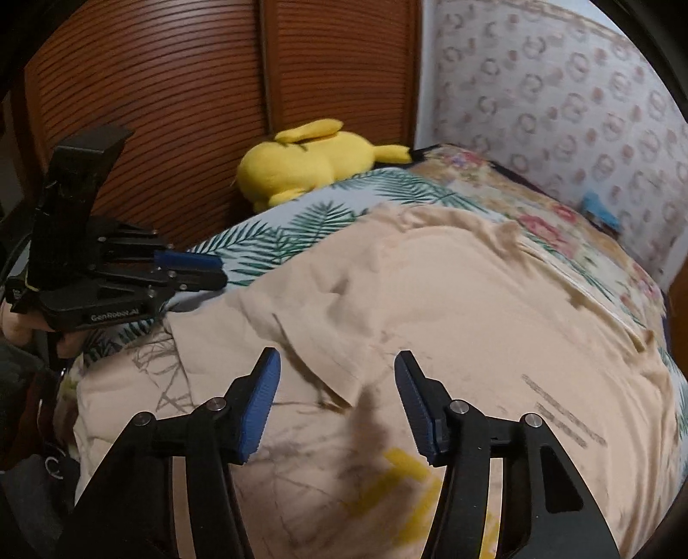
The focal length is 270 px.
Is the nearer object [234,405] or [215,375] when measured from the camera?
[234,405]

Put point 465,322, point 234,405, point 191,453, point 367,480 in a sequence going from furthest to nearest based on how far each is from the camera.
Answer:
point 465,322 → point 367,480 → point 234,405 → point 191,453

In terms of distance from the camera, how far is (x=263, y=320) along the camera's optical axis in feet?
0.56

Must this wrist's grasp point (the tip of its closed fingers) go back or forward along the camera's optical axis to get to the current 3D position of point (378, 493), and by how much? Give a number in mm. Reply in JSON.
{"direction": "back", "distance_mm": 26}

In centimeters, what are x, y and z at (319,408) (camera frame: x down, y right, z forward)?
(6.9, -1.0, 13.6)

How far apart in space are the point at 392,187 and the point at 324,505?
0.34m

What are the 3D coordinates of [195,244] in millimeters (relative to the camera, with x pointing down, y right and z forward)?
(-126, -439, 736)

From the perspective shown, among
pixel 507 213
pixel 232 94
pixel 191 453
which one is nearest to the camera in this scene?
pixel 191 453

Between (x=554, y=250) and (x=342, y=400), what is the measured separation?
292mm

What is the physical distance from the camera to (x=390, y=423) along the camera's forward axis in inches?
5.10

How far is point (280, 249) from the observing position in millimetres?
241

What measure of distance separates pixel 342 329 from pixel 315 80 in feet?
2.72

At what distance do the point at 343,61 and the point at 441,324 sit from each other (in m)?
0.92

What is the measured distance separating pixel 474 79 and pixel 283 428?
2160 mm

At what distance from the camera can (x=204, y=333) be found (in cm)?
16.0

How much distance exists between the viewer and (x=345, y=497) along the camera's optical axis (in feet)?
0.34

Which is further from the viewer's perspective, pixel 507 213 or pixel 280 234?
pixel 507 213

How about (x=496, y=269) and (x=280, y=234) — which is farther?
(x=280, y=234)

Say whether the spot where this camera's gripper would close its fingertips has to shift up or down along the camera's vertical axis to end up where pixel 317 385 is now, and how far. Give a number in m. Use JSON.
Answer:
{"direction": "down", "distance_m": 0.022}

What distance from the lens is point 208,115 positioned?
0.54 m

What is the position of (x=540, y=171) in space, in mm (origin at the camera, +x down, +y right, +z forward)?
(-786, 1410, 1303)

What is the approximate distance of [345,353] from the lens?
0.505 feet

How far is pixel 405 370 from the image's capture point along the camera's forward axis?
0.09 meters

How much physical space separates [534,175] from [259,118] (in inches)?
70.19

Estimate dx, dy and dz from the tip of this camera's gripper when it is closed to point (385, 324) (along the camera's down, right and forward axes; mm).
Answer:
(-10, 32, 46)

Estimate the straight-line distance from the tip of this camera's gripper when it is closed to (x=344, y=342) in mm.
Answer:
31

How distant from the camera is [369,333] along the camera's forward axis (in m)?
0.17
